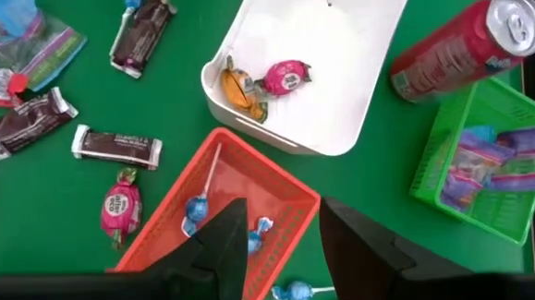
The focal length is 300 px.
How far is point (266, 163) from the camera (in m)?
0.257
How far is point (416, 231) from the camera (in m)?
0.344
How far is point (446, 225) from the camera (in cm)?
35.2
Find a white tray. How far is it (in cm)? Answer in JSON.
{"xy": [333, 35], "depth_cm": 33.5}
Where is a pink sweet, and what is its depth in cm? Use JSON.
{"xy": [121, 207], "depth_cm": 26.9}
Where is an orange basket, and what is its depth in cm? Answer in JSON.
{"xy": [250, 178], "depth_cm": 30.6}
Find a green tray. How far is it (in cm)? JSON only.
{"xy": [489, 102], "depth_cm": 33.3}
